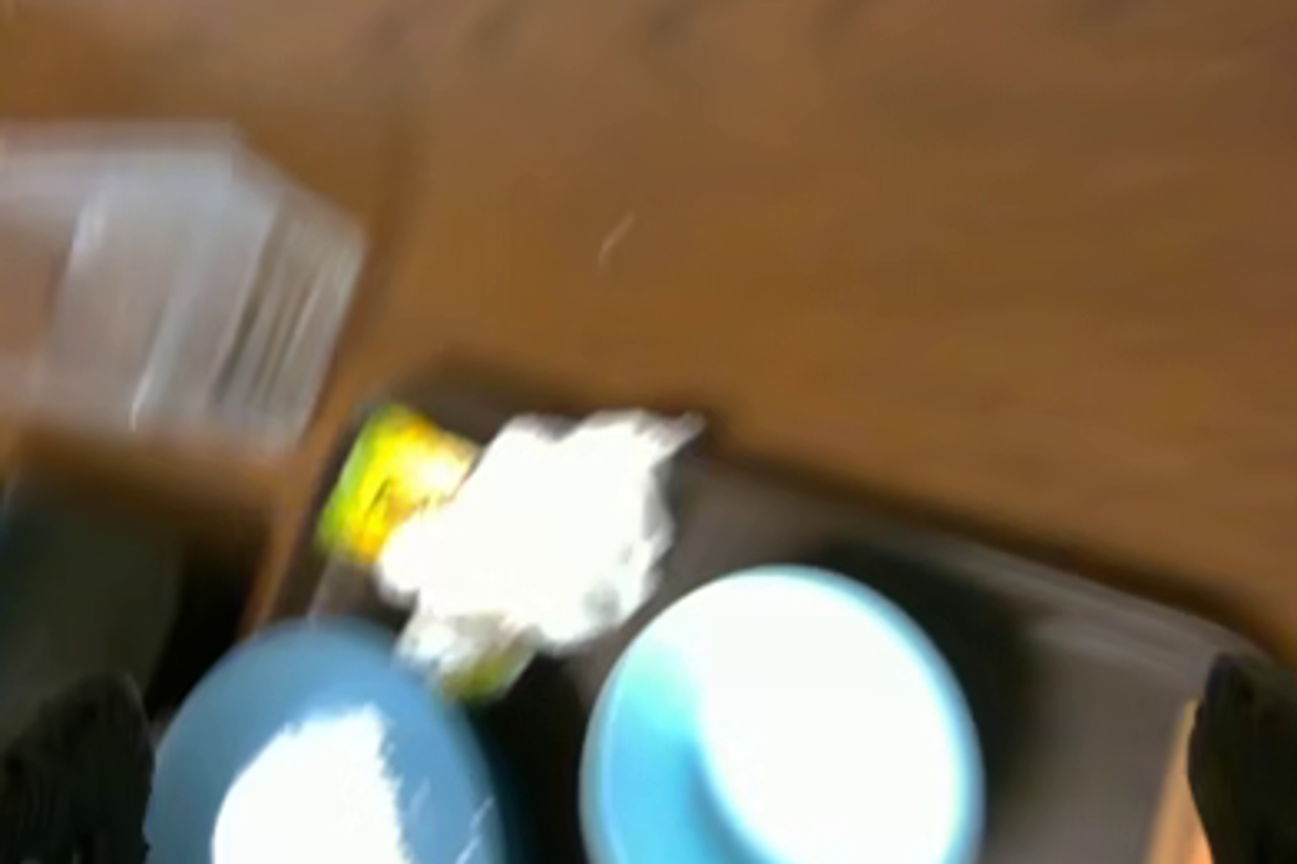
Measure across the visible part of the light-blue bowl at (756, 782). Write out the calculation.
Physical span: about 12.4 cm
Edges: (583, 763), (981, 763)
Span in the image = 981 - 583 = 398 px
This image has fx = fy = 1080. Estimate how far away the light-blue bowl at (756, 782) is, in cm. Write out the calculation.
Distance from the camera = focal length * physical span / span in the image = 1080 * 12.4 / 398 = 33.6 cm
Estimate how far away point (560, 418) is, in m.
0.457
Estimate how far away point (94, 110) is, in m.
0.776
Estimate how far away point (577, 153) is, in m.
0.505
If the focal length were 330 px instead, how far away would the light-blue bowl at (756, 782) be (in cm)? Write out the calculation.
Distance from the camera = focal length * physical span / span in the image = 330 * 12.4 / 398 = 10.3 cm
